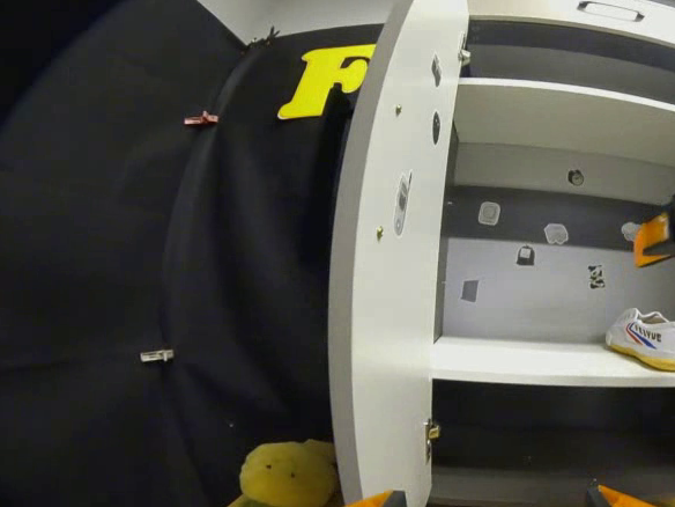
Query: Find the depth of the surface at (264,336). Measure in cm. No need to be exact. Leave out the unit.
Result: 92
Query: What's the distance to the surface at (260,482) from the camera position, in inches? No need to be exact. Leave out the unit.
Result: 20
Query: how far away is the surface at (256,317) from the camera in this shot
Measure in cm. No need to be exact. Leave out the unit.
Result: 94
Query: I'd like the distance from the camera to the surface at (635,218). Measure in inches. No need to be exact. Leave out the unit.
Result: 21
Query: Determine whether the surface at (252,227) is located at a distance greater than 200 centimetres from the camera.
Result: no
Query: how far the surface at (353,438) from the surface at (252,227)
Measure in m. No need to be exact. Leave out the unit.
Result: 0.83
